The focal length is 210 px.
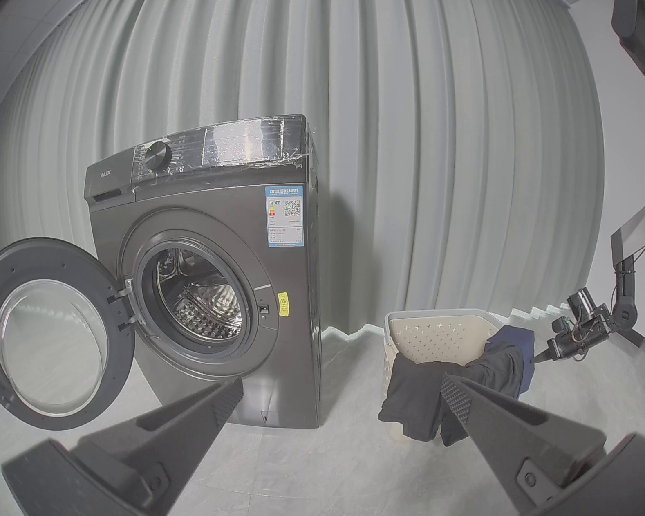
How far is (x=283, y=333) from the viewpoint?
0.45 metres

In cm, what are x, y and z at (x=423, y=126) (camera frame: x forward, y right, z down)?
(81.0, 44.0, -60.0)

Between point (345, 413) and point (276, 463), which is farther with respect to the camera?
point (345, 413)

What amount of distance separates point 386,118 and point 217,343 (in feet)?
3.53

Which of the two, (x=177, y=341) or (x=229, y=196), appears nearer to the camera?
(x=229, y=196)

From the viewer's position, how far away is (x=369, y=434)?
21.16 inches

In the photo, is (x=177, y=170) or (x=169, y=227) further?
(x=169, y=227)

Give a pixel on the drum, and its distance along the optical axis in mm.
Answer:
(196, 302), 734 mm

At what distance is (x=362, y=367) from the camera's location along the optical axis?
33.53 inches

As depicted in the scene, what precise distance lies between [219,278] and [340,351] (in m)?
0.64

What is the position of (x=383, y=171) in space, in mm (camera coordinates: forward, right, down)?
(909, 270, -395)

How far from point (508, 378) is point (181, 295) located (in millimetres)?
1037

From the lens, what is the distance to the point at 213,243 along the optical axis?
0.41 m

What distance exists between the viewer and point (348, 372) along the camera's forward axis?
2.717 feet

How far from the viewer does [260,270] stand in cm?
41.6

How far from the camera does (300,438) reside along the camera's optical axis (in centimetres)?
54.0

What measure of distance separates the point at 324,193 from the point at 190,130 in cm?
63.0

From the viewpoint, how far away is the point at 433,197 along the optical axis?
896 mm
